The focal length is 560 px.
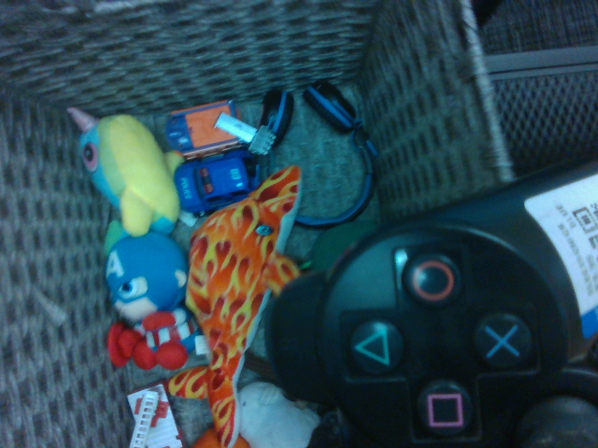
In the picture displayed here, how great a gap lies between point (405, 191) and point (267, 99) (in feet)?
0.69

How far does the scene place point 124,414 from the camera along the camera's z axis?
0.66 m

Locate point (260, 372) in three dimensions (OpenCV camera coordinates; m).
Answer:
(-0.047, 0.183, 0.669)

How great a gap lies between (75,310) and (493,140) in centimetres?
43.8

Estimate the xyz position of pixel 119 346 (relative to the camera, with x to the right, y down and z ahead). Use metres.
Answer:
(-0.208, 0.148, 0.653)

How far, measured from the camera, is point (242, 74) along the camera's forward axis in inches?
23.62

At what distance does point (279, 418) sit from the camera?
64.3cm

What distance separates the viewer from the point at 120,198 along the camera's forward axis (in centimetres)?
62.4

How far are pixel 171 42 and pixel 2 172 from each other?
0.18 meters

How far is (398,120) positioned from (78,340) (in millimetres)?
386

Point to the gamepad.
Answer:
(448,337)

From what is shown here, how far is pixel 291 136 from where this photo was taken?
0.69m

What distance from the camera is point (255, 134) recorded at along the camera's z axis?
65.8 centimetres

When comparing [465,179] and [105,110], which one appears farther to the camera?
[105,110]

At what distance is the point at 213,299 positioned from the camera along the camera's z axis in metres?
0.63

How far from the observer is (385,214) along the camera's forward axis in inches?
25.92
